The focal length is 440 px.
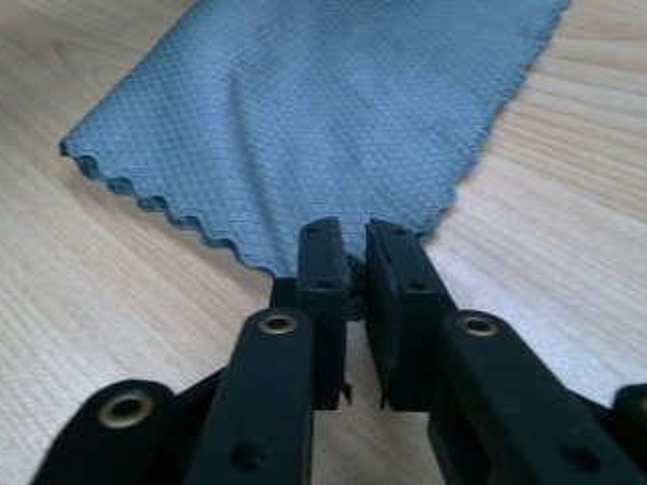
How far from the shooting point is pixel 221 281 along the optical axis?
121 millimetres

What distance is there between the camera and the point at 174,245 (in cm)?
13.0

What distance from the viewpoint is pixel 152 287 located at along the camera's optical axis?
0.12 meters

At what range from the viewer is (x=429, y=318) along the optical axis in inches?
2.87

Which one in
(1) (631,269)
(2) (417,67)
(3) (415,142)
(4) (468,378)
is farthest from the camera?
(2) (417,67)

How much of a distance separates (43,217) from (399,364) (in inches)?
4.97

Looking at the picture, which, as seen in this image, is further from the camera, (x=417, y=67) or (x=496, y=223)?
(x=417, y=67)

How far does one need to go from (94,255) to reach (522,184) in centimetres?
12.9

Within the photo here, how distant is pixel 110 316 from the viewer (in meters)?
0.12

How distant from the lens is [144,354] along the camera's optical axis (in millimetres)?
114

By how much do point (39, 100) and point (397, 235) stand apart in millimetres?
161

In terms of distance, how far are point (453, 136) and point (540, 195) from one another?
31 mm

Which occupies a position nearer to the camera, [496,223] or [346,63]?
[496,223]

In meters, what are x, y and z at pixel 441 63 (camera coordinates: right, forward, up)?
(0.042, 0.156, 0.063)

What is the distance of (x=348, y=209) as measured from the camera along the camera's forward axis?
0.361ft

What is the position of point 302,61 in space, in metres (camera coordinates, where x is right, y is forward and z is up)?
(-0.007, 0.149, 0.061)

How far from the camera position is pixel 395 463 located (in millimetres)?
96

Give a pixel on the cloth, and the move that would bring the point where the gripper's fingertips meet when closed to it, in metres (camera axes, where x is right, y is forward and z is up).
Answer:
[324,112], offset (-0.007, 0.021, 0.046)
